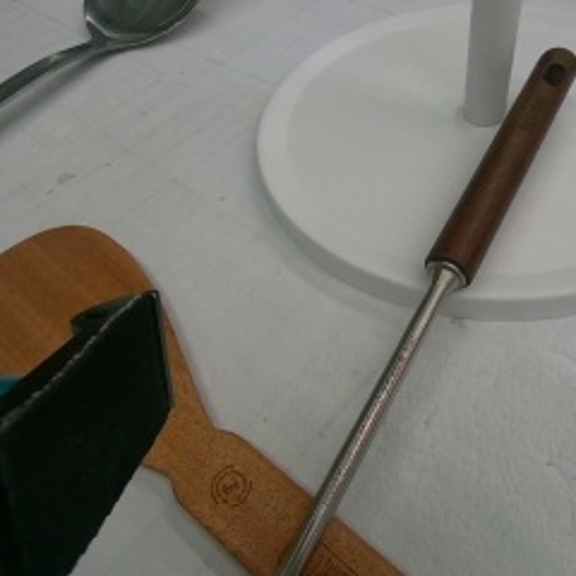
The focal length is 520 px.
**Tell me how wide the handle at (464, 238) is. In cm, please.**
~1.6 centimeters

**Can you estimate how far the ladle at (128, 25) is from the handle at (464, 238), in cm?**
~27.1 centimeters

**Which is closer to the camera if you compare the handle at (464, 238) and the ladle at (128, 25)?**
the handle

